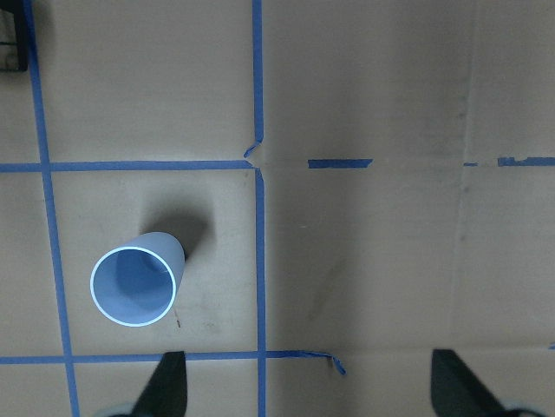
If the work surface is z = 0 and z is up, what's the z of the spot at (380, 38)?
Approx. 0.0 cm.

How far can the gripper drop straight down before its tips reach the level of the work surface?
Approx. 31.4 cm.

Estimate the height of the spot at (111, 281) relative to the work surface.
Approx. 7.0 cm.

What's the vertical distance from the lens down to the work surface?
Approx. 45.9 cm.

